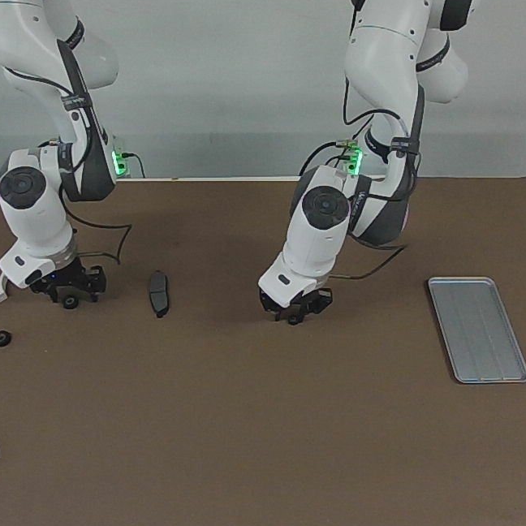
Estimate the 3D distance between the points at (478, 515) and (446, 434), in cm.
13.1
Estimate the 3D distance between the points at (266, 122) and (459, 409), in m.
1.314
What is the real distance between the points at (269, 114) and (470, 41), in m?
0.708
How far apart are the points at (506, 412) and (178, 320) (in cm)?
63.7
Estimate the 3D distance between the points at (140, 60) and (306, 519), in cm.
146.3
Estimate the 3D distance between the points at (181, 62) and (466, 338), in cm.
125.0
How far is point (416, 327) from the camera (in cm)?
100.4
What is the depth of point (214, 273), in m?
1.079
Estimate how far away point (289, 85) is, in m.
1.757
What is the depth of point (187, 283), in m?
1.058
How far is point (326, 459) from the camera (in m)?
0.851
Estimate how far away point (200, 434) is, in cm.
87.2
